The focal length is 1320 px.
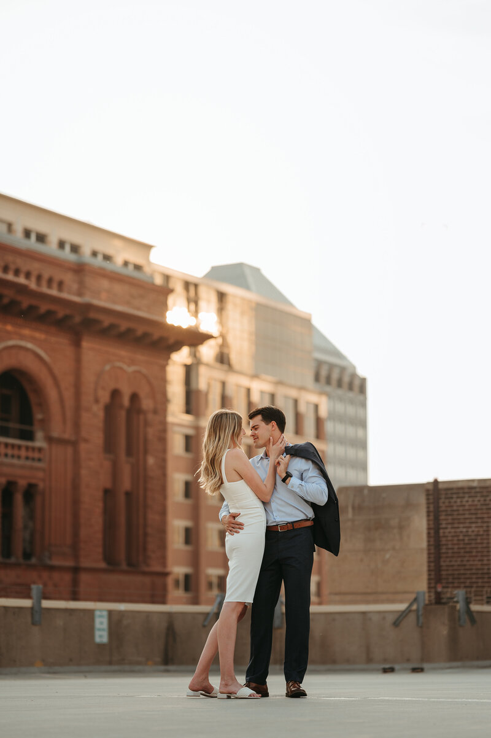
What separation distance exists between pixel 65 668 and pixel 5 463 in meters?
24.5

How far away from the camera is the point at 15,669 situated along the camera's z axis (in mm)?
18828

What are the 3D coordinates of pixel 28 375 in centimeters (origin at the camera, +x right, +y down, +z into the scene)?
(-743, 22, 4503)

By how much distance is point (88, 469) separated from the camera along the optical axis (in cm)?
4656

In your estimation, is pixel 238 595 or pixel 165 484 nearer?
pixel 238 595

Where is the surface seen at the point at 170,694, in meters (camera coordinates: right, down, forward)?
(-0.49, 2.12, 8.57)

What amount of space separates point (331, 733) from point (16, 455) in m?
39.7

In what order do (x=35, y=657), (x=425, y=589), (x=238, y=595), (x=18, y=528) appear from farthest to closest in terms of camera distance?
(x=18, y=528) → (x=425, y=589) → (x=35, y=657) → (x=238, y=595)

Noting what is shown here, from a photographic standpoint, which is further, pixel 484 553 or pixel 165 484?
pixel 165 484

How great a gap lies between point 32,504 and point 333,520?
1500 inches

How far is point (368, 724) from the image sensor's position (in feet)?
17.8

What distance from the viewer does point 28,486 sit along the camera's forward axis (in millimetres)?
44719

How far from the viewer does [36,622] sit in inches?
771

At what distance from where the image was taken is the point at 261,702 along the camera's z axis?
7.04 meters

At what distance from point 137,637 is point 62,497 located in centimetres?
2502

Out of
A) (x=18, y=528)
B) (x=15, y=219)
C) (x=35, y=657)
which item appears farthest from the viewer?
(x=15, y=219)

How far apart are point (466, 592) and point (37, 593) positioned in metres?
7.51

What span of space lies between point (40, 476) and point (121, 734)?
40434 millimetres

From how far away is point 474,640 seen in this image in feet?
65.3

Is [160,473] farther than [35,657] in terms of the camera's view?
Yes

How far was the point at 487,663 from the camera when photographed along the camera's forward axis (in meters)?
19.4

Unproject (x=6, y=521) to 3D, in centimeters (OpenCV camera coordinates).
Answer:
(-802, 511, 4412)

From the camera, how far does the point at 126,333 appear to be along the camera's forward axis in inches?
1885
